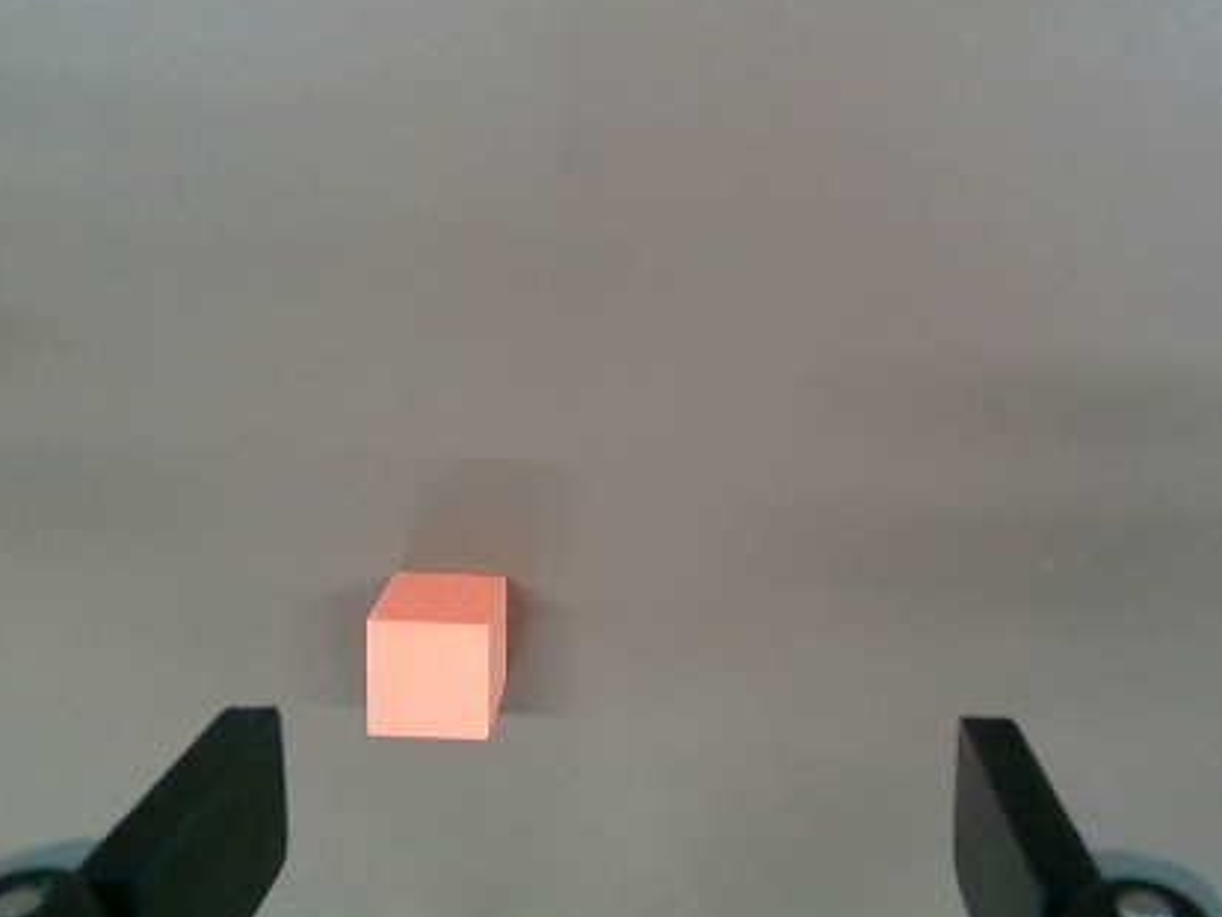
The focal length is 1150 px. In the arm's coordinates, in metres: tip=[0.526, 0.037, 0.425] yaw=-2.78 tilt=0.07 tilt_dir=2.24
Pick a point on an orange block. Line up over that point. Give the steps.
Orange block: at (439, 625)
Going straight down, the gripper lands at: (657, 284)
Offset right in the picture ≈ -0.110 m
Offset up in the picture ≈ -0.160 m
Picture right, in the arm's axes = (cos(yaw), sin(yaw)) = (cos(-2.78), sin(-2.78)) = (-0.935, -0.354)
Picture up, in the arm's axes = (-sin(yaw), cos(yaw)) = (0.354, -0.935)
Move = offset right × picture right + offset up × picture up = -0.110 × (-0.935, -0.354) + (-0.160) × (0.354, -0.935) = (0.046, 0.189) m
Goal = tip + move = (0.526, 0.037) + (0.046, 0.189) = (0.572, 0.226) m
Distance to move = √(0.046² + 0.189²) = 0.195 m
Already lined up (within 0.02 m)? 0.195 ≥ 0.02, so no
